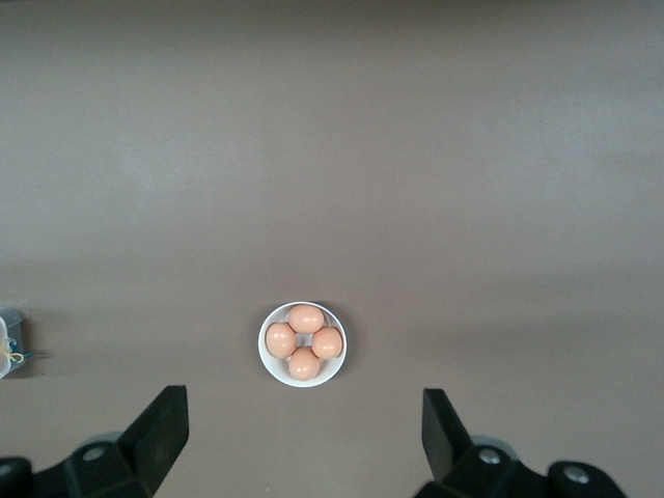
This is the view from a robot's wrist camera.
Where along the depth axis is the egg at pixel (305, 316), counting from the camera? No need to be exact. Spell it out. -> Fifty-three centimetres
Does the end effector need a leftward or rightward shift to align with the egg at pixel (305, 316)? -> Left
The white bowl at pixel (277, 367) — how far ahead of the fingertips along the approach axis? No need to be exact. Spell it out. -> Thirty-eight centimetres
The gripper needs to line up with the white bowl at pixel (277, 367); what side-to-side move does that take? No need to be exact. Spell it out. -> Left: six centimetres
